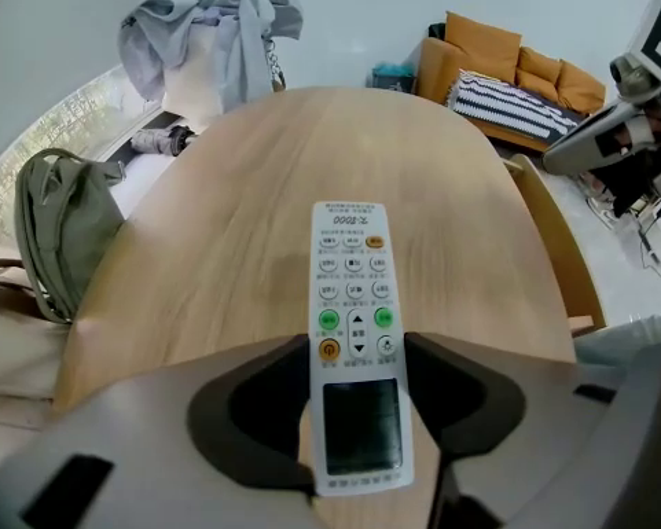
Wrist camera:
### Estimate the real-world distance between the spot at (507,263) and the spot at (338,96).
41.2 cm

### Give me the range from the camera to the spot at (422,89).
87.5 cm

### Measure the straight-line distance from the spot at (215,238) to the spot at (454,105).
109.0 cm

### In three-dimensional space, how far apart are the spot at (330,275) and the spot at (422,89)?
137.1 cm

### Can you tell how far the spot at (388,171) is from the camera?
21.7 cm

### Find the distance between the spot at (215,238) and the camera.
18.7 cm

